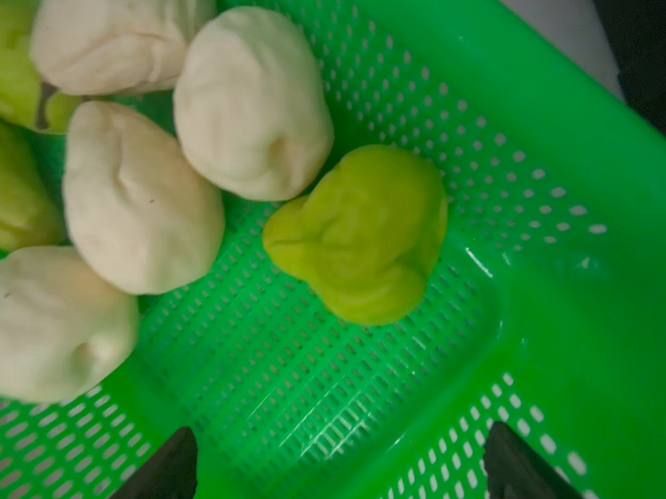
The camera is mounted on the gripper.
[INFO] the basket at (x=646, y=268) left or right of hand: Right
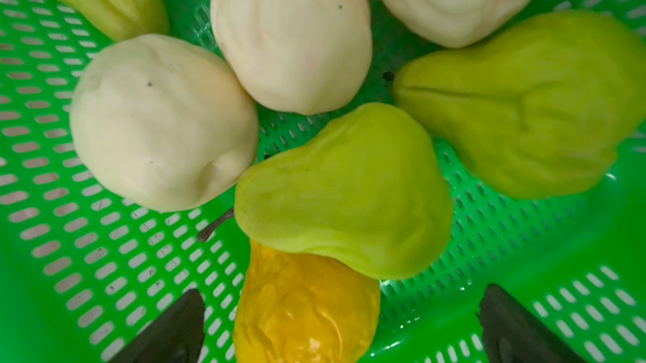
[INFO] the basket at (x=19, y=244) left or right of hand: Left
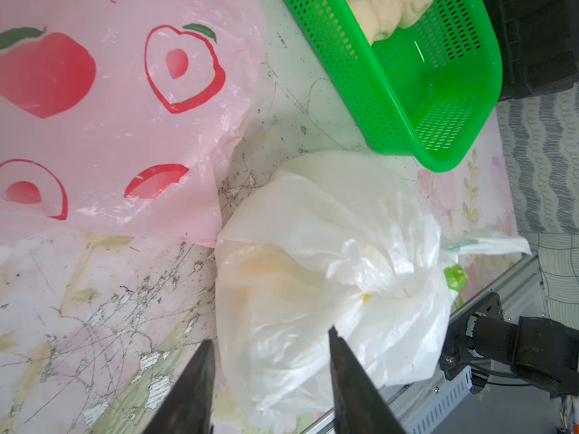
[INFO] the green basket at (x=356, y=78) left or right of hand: Right
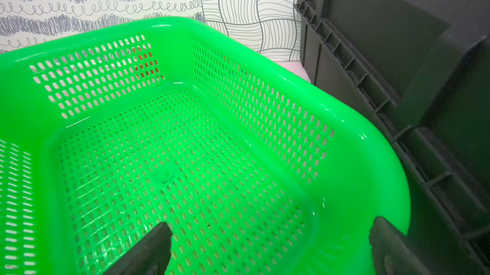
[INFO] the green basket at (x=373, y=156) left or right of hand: Right
